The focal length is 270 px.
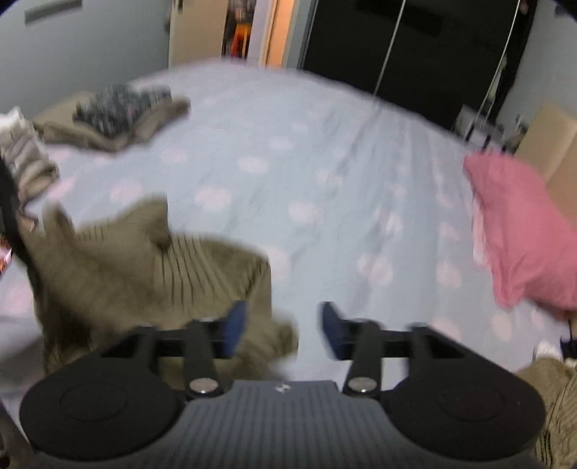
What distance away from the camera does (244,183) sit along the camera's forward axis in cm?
47.6

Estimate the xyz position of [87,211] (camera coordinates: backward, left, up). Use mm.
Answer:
(-345, 353, 45)

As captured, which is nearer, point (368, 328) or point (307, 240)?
point (368, 328)

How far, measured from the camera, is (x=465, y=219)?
0.50m

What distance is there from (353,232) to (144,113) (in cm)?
52.6

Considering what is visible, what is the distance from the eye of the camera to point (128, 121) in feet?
1.45

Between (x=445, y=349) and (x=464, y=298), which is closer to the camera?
(x=445, y=349)

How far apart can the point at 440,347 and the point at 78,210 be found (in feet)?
1.68

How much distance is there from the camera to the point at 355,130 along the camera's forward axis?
0.67 metres

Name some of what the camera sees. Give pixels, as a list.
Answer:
- shirt (144, 274)

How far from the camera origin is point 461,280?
1.285 feet

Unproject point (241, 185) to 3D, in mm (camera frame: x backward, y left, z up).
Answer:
(-471, 91, 97)

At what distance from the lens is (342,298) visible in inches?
13.75

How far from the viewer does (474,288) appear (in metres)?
0.38

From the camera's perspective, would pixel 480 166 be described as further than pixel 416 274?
Yes

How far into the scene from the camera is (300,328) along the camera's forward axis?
0.31 meters

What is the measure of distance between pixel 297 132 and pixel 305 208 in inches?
10.64

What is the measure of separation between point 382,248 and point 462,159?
22.00 inches
